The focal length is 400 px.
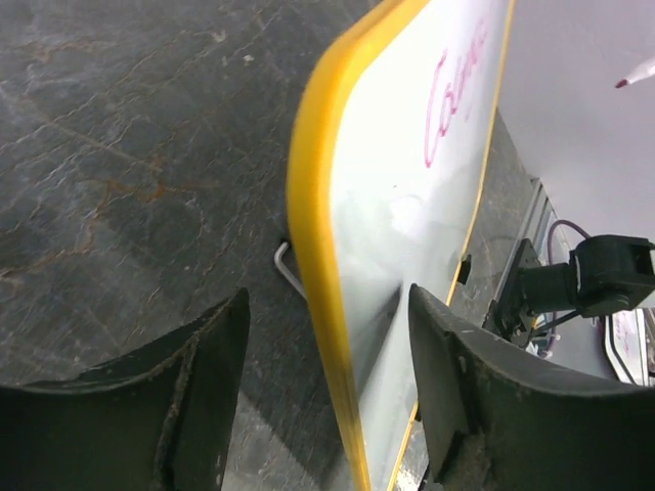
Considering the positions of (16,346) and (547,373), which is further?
(16,346)

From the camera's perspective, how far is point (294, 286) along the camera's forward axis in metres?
0.28

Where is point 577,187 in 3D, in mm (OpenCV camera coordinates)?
(457, -110, 745)

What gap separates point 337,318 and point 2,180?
176 millimetres

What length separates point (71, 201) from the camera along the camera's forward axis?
0.19m

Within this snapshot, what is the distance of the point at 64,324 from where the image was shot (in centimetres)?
17.9

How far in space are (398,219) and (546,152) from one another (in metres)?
0.72

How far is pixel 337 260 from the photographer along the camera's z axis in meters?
0.08

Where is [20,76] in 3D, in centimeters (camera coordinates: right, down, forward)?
(-14.9, -8.1, 18.9)

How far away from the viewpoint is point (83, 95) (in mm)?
207

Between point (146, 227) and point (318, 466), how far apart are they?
0.18 meters

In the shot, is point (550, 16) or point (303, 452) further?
point (550, 16)

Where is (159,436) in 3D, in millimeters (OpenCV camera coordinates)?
(-32, 35, 73)

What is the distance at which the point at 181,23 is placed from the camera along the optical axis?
26.1cm

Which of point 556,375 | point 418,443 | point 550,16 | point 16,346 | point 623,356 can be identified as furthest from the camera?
point 623,356

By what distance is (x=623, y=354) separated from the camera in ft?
2.82

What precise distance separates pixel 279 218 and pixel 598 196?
2.306 ft

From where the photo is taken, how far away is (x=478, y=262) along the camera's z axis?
49.7 centimetres

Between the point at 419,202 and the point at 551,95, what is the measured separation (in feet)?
2.18

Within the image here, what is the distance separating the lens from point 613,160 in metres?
0.69

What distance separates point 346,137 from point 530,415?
0.06 metres

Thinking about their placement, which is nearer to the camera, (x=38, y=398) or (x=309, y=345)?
(x=38, y=398)

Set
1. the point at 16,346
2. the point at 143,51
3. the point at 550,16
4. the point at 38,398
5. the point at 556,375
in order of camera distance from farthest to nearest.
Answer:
the point at 550,16, the point at 143,51, the point at 16,346, the point at 556,375, the point at 38,398
